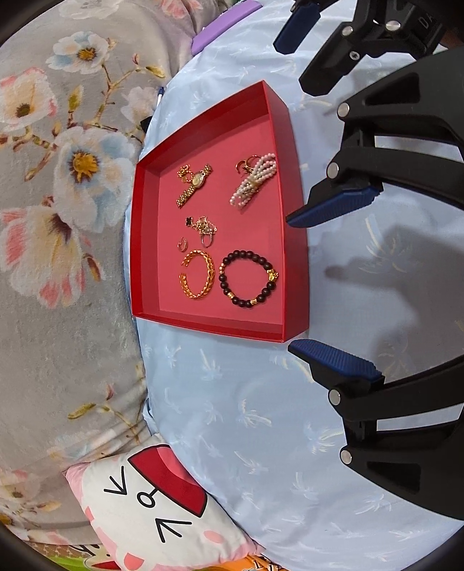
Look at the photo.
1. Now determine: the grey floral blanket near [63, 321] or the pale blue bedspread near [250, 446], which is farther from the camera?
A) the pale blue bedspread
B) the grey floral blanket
B) the grey floral blanket
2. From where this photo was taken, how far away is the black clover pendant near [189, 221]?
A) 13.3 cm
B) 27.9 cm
B) 27.9 cm
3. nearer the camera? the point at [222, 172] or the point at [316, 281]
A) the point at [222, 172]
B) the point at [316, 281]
B) the point at [316, 281]
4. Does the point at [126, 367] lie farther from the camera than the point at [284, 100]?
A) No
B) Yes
B) Yes
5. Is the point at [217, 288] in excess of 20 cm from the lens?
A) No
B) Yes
B) Yes
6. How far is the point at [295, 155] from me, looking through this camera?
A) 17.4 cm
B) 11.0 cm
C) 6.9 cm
A) 17.4 cm
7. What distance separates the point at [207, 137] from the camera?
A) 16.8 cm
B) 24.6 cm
B) 24.6 cm
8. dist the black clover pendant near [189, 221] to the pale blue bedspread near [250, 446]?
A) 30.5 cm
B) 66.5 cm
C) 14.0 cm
A) 30.5 cm
